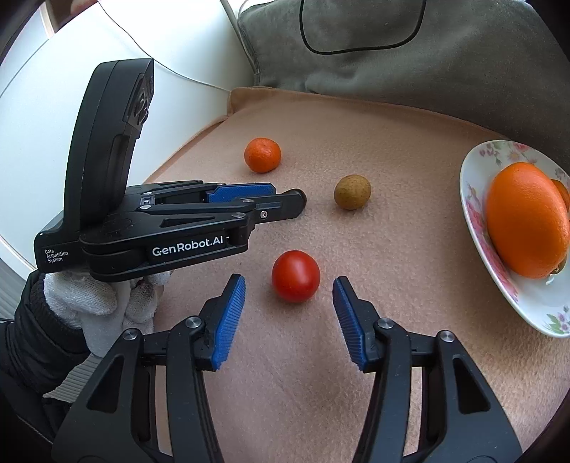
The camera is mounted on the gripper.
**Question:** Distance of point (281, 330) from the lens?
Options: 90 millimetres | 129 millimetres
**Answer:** 129 millimetres

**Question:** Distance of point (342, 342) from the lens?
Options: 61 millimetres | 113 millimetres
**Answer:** 113 millimetres

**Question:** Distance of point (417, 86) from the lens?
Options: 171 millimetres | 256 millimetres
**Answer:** 171 millimetres

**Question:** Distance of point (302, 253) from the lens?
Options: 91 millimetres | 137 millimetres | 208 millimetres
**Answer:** 137 millimetres

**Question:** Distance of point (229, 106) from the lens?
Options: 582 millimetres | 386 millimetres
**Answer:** 386 millimetres

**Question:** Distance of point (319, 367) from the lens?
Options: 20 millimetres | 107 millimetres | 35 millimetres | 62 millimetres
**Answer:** 107 millimetres

